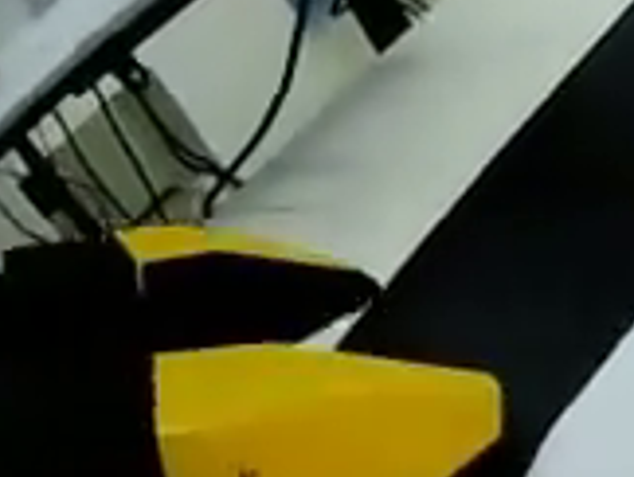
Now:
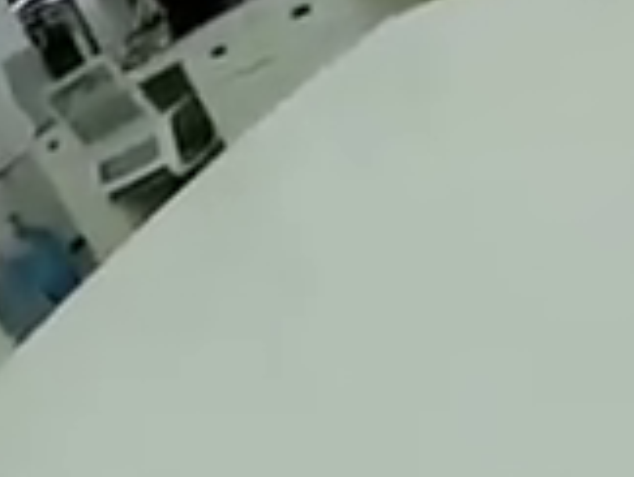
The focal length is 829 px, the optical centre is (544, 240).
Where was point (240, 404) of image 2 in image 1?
out of view
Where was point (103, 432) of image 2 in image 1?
out of view
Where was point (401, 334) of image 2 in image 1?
out of view
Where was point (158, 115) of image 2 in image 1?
out of view
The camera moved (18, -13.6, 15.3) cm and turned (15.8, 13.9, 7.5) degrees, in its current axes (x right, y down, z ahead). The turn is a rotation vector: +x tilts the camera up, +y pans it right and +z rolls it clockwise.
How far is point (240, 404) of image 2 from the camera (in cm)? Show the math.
Match in image 1: out of view, so can't triangulate
Estimated depth ≈ 25.9 cm
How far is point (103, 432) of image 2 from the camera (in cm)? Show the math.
Match in image 1: out of view, so can't triangulate
Estimated depth ≈ 28.9 cm
